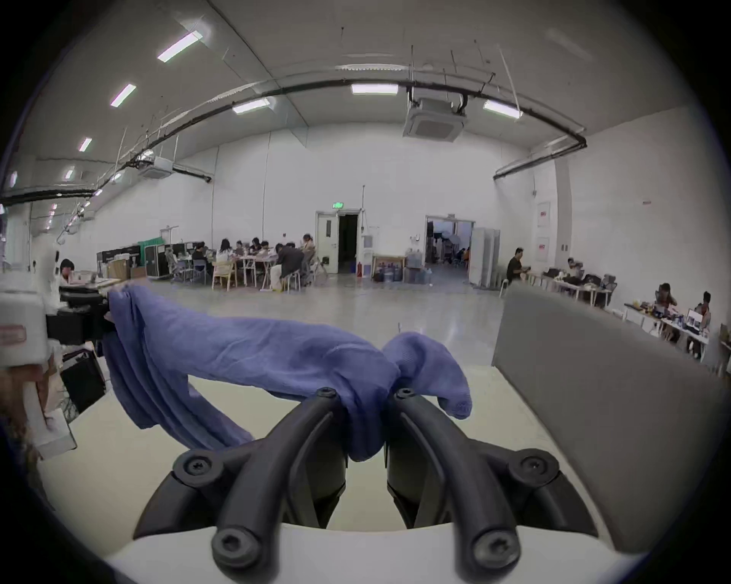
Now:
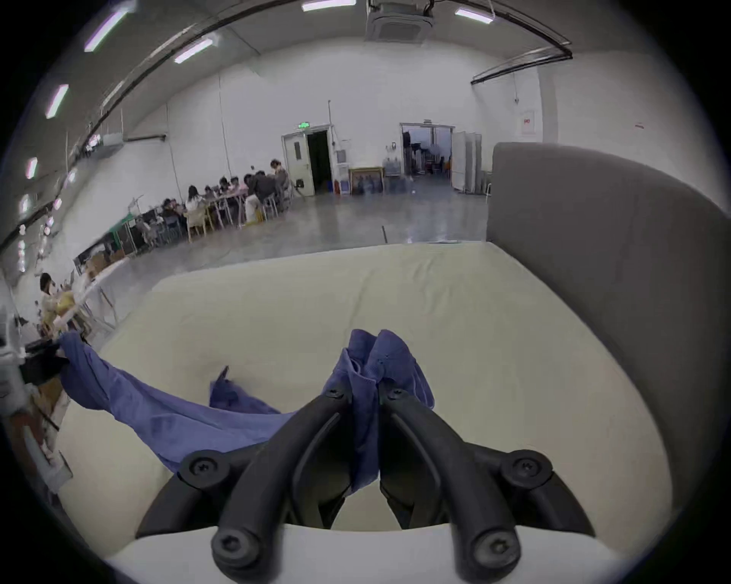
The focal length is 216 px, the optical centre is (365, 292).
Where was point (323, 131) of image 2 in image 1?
[355, 215]
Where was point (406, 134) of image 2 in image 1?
[430, 223]
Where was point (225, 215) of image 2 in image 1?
[251, 275]
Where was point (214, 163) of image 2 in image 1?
[250, 219]
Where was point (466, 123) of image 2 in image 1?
[487, 217]
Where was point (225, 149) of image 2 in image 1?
[263, 209]
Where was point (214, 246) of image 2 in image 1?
[234, 302]
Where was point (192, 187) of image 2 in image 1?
[225, 240]
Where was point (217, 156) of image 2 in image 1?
[254, 213]
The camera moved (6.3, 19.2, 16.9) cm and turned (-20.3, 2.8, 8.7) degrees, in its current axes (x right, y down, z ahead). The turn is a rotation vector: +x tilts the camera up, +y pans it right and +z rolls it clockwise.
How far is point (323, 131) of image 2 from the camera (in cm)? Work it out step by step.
Same point in image 1: (355, 215)
Lens distortion: too large to triangulate
Depth by eye ≈ 528.5 cm
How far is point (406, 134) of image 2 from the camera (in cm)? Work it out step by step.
Same point in image 1: (430, 223)
Lens distortion: too large to triangulate
Depth by eye ≈ 558.4 cm
